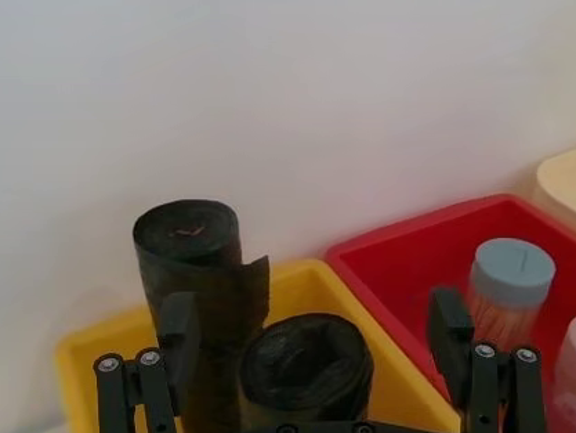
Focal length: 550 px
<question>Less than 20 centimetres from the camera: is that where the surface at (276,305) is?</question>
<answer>No</answer>
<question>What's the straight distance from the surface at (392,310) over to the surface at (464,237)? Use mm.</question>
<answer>About 86 millimetres</answer>
